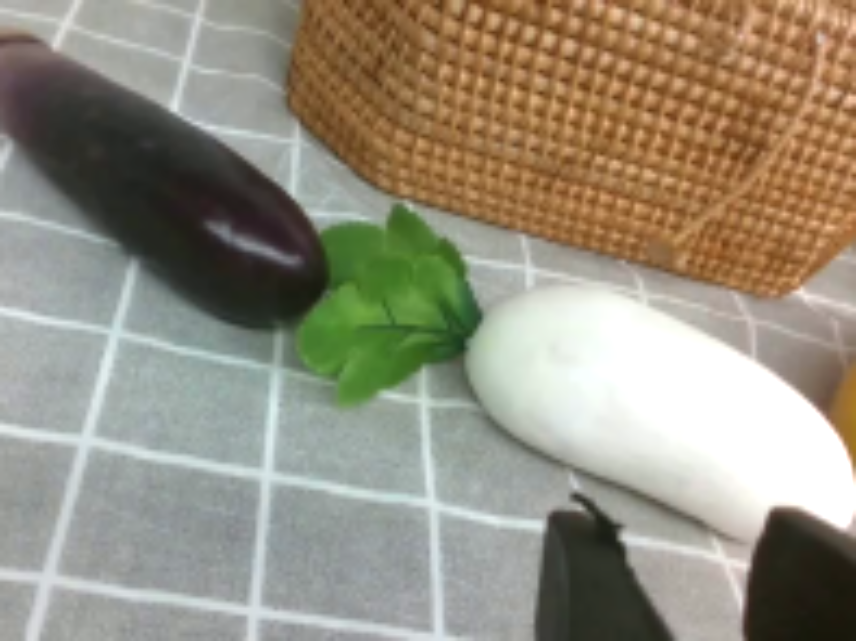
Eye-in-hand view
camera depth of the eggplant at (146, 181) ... 250 mm.
